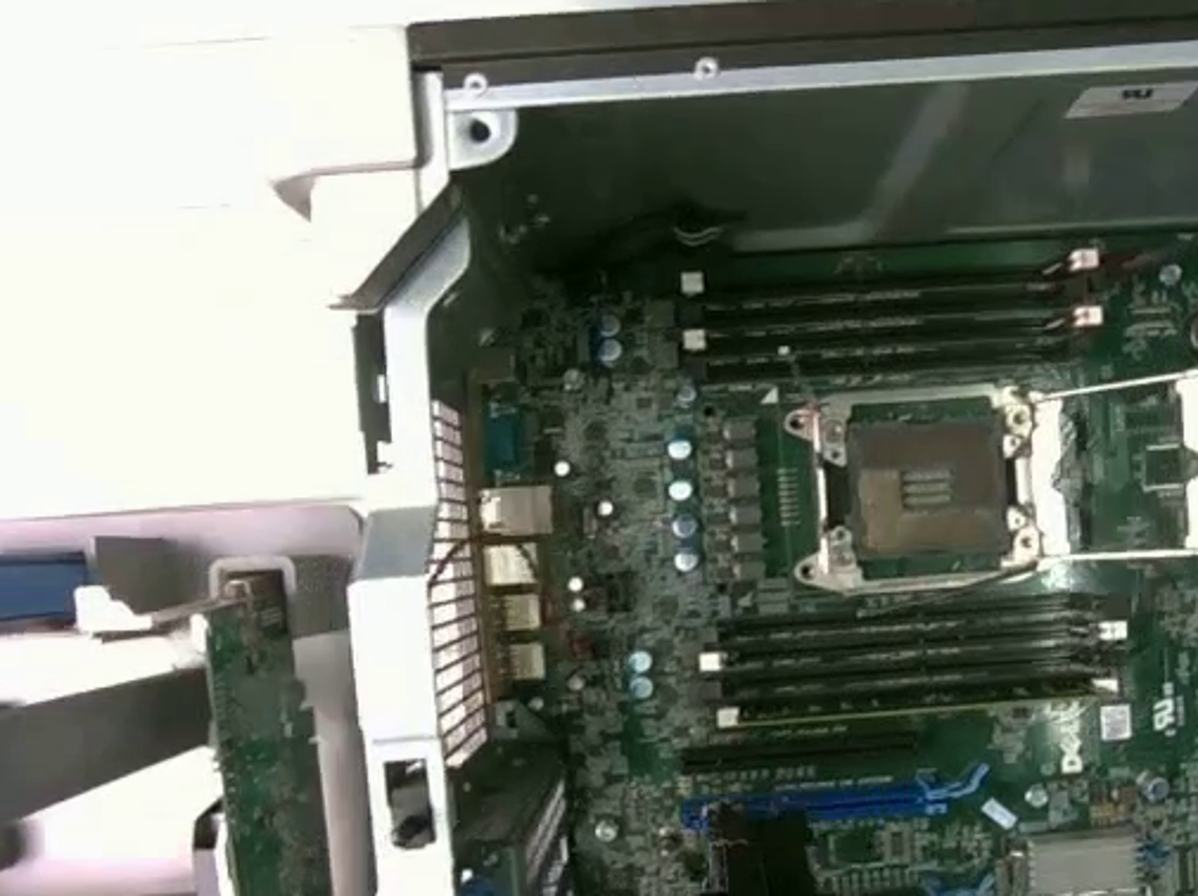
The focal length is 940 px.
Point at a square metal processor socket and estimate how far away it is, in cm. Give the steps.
Position in the image: (928, 482)
Edge pixels: (853, 490), (1007, 486)
Size in the image = √((1007 − 853)² + (490 − 486)²) = 154 px
True size ≈ 5.8 cm
Distance = focal length × true size ÷ size in the image = 940 × 5.8 ÷ 154 = 35.4 cm
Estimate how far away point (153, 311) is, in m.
0.366
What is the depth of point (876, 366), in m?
0.350
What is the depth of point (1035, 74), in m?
0.204
